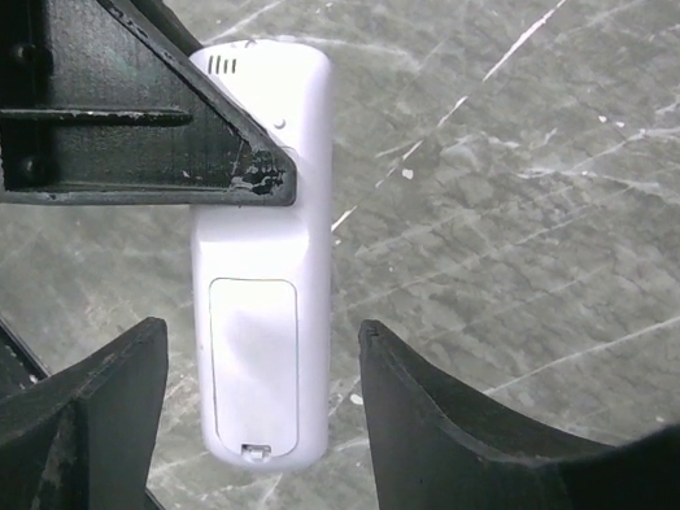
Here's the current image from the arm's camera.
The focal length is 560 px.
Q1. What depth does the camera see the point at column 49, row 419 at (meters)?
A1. 0.075

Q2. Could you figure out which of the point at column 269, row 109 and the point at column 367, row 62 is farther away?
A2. point at column 367, row 62

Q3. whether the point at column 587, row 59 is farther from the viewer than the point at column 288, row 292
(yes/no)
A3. yes

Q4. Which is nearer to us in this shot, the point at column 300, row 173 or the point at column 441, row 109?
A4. point at column 300, row 173

